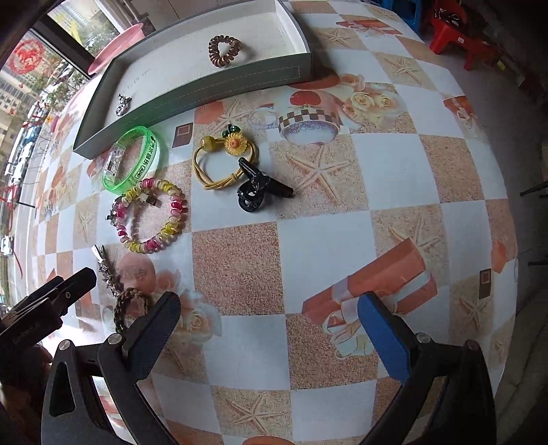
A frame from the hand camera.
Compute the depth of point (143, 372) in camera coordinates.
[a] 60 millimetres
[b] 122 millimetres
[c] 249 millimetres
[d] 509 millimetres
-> a
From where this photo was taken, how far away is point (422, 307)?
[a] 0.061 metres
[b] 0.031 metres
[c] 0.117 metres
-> c
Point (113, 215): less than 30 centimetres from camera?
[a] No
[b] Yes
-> b
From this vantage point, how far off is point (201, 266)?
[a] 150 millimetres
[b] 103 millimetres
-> a
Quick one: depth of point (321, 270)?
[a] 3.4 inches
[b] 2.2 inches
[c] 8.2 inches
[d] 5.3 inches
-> d
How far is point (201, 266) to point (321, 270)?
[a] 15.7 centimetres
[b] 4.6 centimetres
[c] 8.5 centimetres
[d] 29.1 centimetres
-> c
